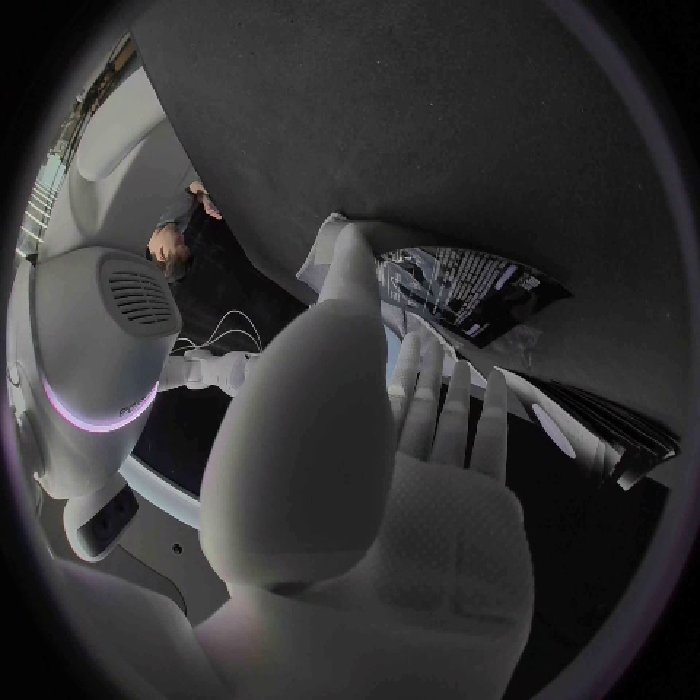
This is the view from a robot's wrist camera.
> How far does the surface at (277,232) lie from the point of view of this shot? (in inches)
10 in
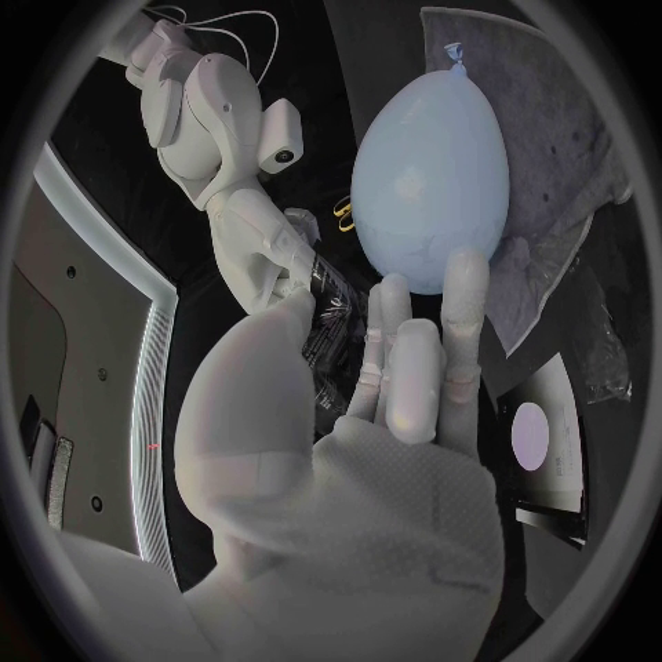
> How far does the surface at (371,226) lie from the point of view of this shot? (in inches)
6 in
